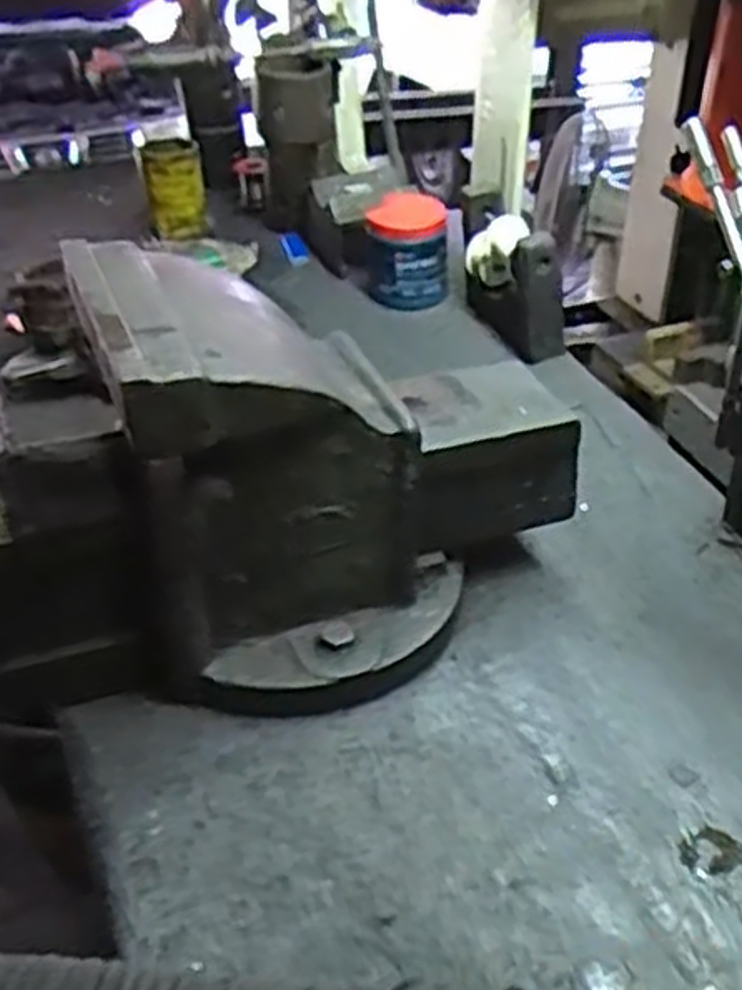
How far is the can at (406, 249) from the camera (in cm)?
128.2
